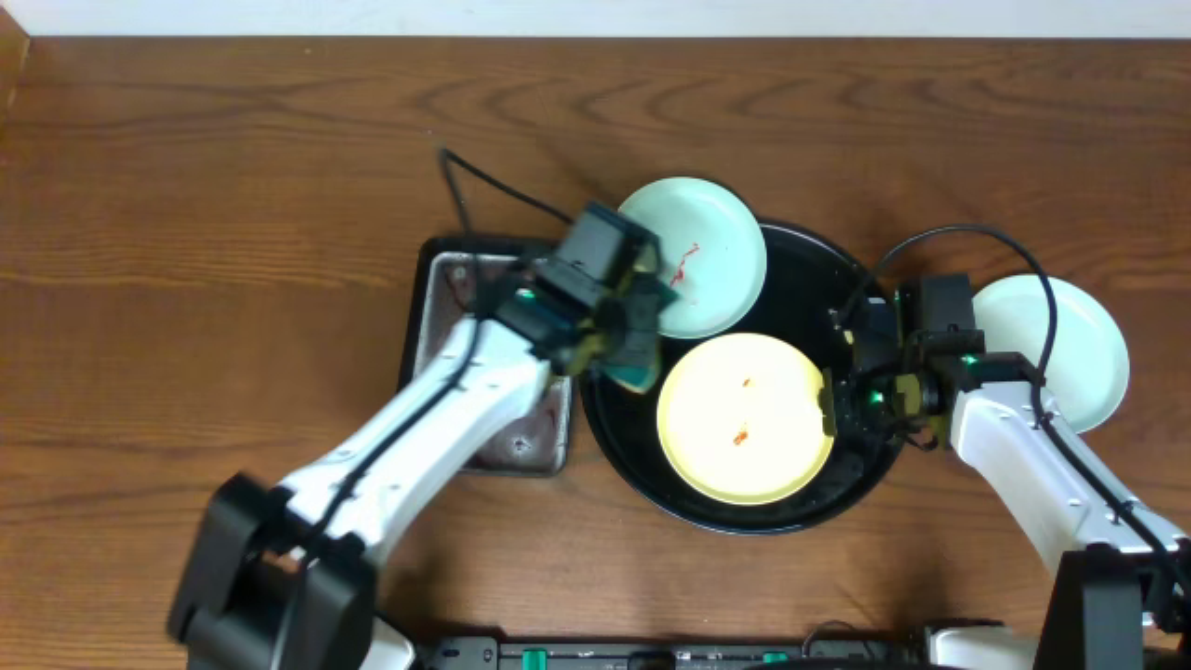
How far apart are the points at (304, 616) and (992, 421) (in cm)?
44.7
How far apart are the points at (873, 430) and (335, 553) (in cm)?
54.0
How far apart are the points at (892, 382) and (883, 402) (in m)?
0.020
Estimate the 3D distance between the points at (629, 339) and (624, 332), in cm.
2.3
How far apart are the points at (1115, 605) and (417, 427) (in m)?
0.377
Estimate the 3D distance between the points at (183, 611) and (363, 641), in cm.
9.5
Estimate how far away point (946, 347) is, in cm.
68.6
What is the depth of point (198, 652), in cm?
44.9
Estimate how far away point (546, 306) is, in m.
0.570
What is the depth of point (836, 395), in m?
0.788
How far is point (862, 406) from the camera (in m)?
0.782
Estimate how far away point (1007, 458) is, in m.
0.555
